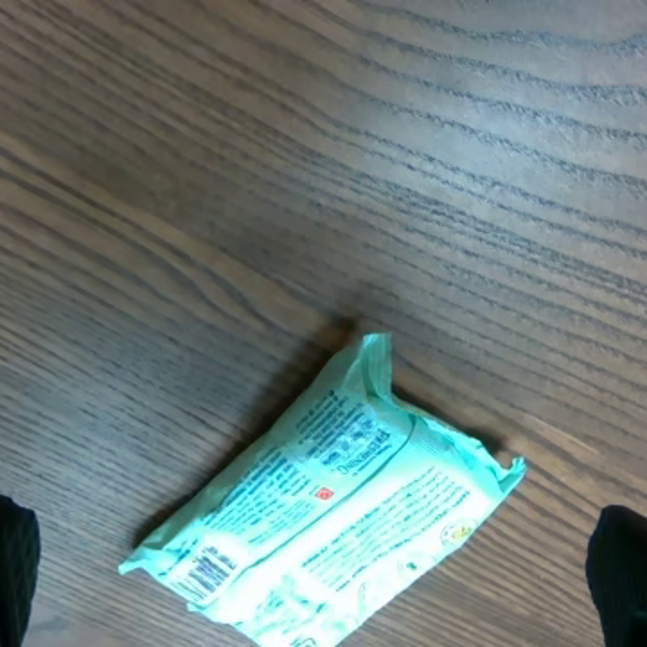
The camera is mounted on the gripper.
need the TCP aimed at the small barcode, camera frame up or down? down
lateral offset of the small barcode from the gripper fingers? 3.2 cm to the left
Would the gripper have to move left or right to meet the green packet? right
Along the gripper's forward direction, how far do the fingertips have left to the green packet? 6.8 cm
